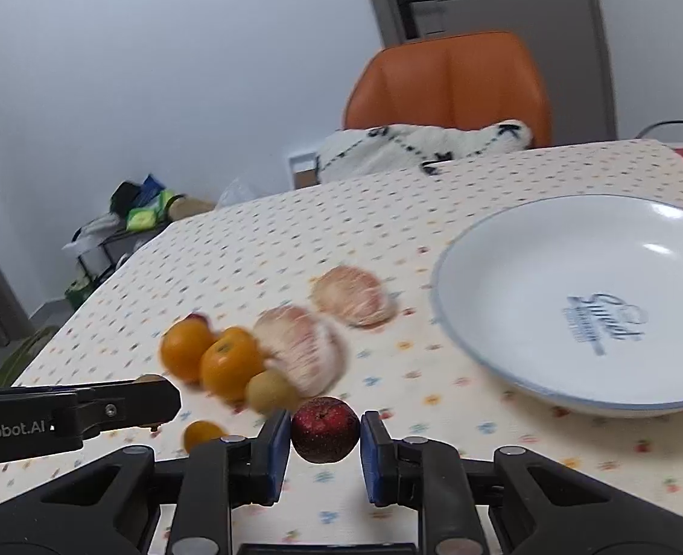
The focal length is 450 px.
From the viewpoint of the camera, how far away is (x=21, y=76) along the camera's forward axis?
1729 mm

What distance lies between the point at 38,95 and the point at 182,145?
902 millimetres

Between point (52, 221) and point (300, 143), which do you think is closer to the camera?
point (300, 143)

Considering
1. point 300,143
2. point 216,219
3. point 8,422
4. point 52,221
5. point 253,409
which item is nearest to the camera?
point 8,422

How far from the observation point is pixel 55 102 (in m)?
1.801

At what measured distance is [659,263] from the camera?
243 mm

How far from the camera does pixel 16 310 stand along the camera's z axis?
89.79 inches

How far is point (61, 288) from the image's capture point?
7.851 feet

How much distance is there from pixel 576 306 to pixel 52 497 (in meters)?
0.267

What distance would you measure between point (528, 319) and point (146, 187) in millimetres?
1967

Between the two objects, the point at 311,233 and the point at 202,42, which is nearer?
the point at 311,233

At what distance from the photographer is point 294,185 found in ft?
6.009

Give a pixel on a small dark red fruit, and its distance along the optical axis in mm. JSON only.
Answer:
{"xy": [324, 429], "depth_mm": 125}

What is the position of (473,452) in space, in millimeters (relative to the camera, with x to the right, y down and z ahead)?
(60, 78, 186)

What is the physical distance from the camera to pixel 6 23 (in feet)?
5.153

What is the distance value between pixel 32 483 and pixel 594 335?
14.37 inches

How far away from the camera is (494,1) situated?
140.0cm

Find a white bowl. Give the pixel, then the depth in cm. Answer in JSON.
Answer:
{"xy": [520, 251], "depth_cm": 28.8}

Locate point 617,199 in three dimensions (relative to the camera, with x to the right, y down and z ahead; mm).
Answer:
(199, -59, 279)
